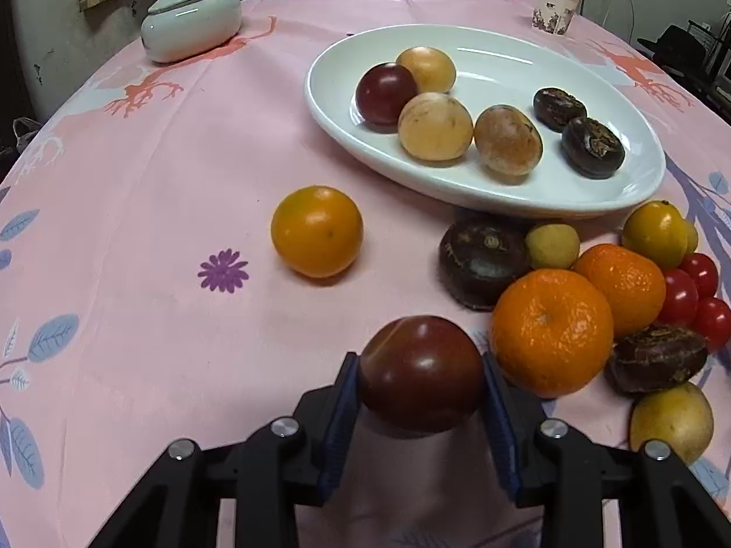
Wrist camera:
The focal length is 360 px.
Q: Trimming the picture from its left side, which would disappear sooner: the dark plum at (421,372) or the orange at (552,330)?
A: The dark plum.
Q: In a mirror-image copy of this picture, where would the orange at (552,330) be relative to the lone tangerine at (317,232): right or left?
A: Left.
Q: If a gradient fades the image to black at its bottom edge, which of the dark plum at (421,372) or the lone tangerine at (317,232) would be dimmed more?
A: The dark plum.
